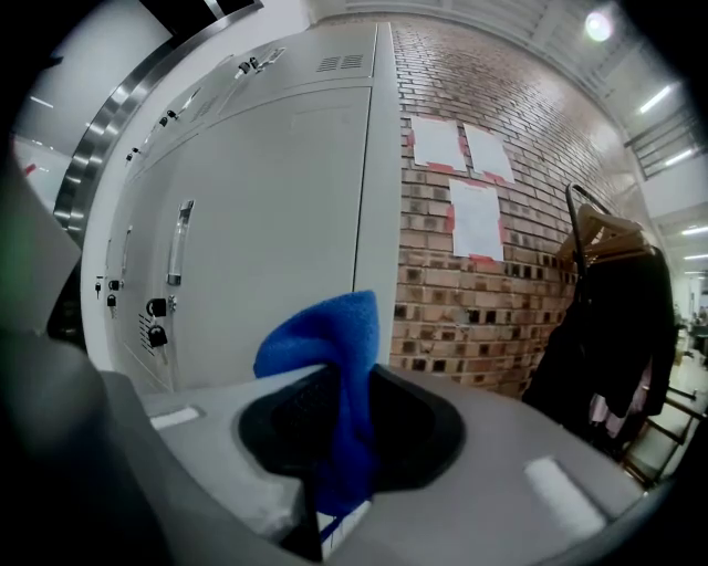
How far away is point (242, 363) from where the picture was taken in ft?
0.456

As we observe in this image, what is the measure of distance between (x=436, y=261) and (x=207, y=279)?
57.3 centimetres

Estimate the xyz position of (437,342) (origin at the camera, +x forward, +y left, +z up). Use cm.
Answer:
(50.8, -27.2, -20.4)

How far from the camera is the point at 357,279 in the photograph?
13.0cm

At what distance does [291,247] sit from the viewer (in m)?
0.136

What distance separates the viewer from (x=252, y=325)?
0.138 m

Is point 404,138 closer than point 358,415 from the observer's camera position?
No

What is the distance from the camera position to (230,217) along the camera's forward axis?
0.472ft

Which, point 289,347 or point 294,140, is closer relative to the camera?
point 289,347

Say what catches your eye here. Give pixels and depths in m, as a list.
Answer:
- brick wall (487,220): 0.508 m
- cloth (331,355): 0.103 m
- door (266,220): 0.139 m

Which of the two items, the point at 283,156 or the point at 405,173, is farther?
the point at 405,173

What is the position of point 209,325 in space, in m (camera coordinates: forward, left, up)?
(0.144, 0.158, -0.048)

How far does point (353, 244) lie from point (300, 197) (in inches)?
2.62

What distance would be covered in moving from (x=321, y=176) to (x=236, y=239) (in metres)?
0.102

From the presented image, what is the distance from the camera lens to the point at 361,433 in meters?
0.089

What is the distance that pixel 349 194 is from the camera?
13.1 centimetres

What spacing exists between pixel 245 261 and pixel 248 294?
1.24 inches

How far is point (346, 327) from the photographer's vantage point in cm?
10.3
